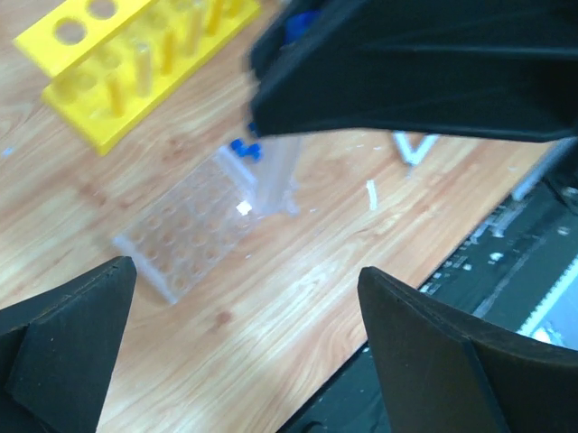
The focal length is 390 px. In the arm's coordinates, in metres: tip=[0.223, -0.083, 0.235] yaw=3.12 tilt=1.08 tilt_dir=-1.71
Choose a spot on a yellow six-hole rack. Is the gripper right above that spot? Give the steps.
Yellow six-hole rack: at (118, 50)
Going straight down, the gripper lands at: (194, 283)
Error right in the picture ≈ -0.083 m
Error up in the picture ≈ 0.216 m
Picture right, in the arm's axes = (cos(yaw), sin(yaw)) = (cos(3.12), sin(3.12)) = (-1.000, 0.022)
Picture up, in the arm's axes = (-sin(yaw), cos(yaw)) = (-0.022, -1.000)
Move = error right × picture right + error up × picture up = -0.083 × (-1.000, 0.022) + 0.216 × (-0.022, -1.000) = (0.078, -0.218) m
Target = tip + move = (0.223, -0.083) + (0.078, -0.218) = (0.301, -0.301) m
Distance to move = √(0.078² + (-0.218)²) = 0.232 m
Lined up (within 0.02 m)? 0.232 ≥ 0.02, so no
